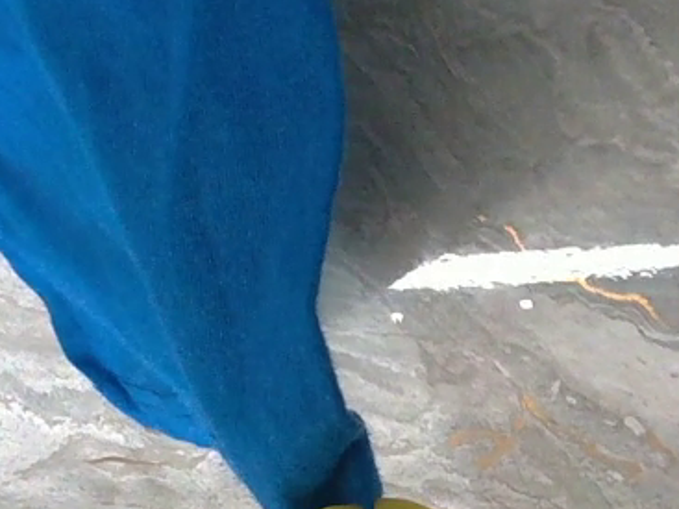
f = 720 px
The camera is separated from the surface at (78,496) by 0.285 m.
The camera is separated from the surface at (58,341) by 0.239 m.
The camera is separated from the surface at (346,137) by 0.169 m.
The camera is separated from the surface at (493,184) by 0.159 m.
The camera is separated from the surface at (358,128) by 0.166 m.
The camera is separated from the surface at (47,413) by 0.267 m.
